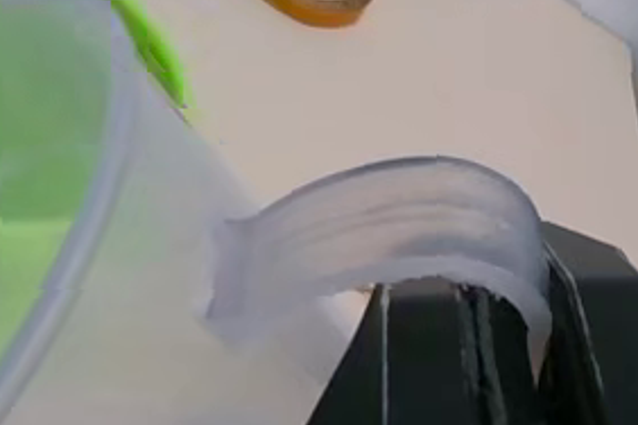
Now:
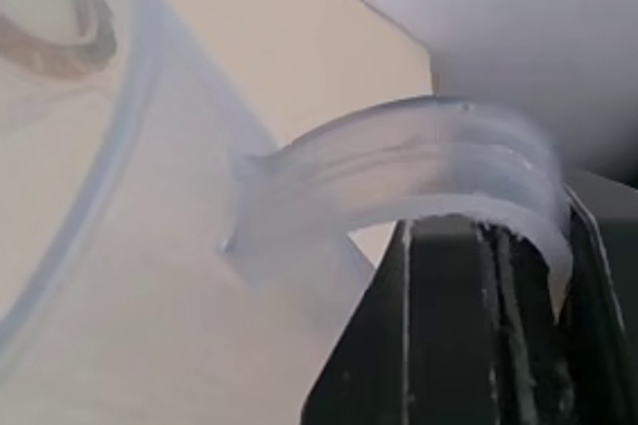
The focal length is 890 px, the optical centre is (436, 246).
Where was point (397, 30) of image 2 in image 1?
[601, 31]
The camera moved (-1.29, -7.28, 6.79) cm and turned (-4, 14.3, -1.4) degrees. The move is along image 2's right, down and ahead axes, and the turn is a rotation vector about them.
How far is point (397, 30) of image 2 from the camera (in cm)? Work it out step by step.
Match in image 1: (601, 31)
Lens distortion: small
Corrected for the turn = (601, 31) rotated by (4, -14.3, 1.4) degrees = (384, -31)
Parallax in y = -31 − 30 = -61 px
Pixels from centre = -31 − 246 = -277 px
Depth = (focal length × move down − pixels from centre × move ahead) / parallax = (890 × (-7.28) − (-277) × 6.79) / (-61) = (-6479.2 − (-1880.83)) / (-61) = -4598.37 / (-61) = 75.4 cm
